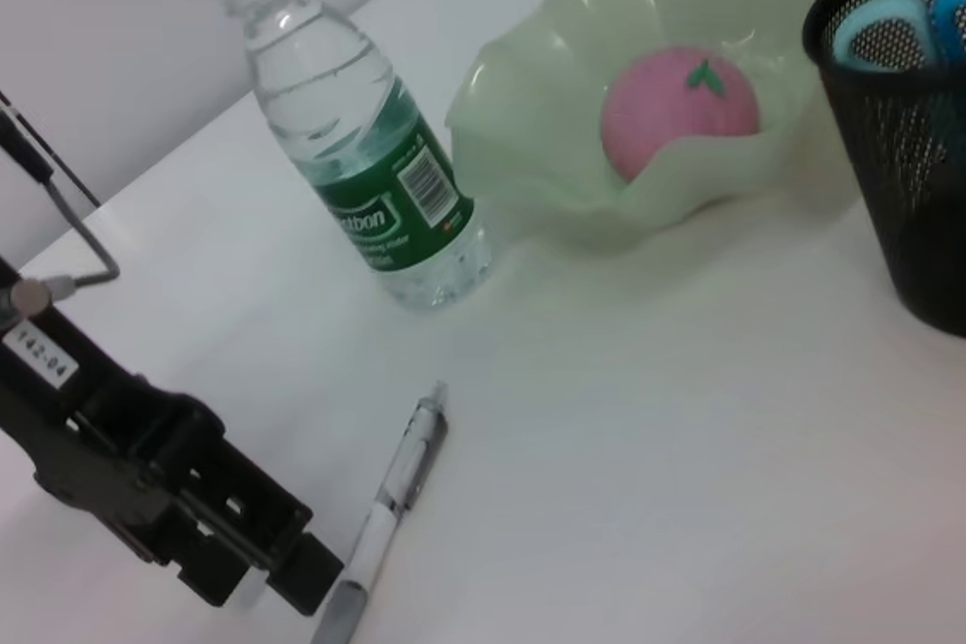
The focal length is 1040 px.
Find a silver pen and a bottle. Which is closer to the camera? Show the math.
Silver pen: pixel (393, 478), depth ≈ 39.6 cm
Bottle: pixel (364, 160), depth ≈ 43.7 cm
Depths: 39.6 < 43.7
Answer: silver pen
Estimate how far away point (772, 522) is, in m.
0.314
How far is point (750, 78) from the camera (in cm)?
50.4
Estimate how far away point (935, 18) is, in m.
0.265
